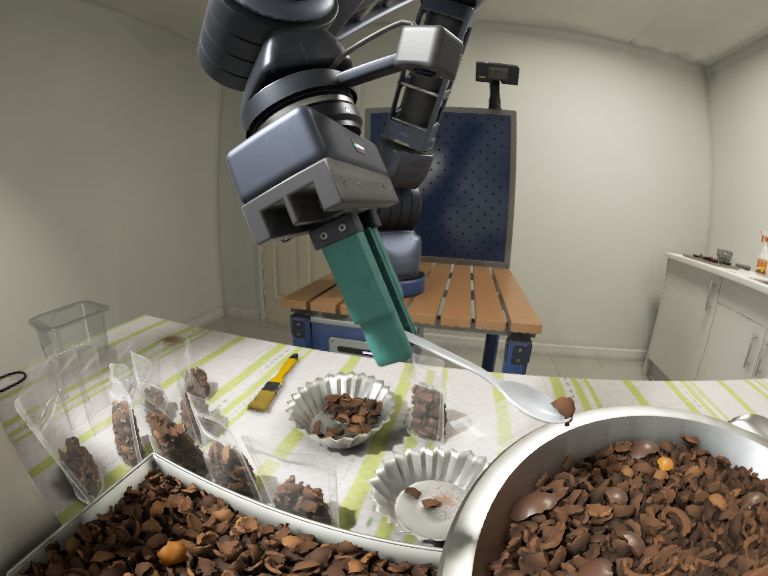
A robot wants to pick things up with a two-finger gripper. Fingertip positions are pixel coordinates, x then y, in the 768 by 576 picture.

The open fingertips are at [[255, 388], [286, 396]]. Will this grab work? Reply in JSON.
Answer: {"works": true}

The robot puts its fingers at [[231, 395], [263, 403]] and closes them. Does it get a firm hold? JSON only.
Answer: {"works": false, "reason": "finger_hits_object"}

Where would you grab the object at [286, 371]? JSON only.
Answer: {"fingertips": [[264, 380], [291, 383]]}

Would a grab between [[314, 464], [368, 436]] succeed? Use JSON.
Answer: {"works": false, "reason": "blocked"}

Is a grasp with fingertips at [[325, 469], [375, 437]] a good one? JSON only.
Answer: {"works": false, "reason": "blocked"}

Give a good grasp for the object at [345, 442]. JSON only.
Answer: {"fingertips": [[335, 436], [354, 466]]}

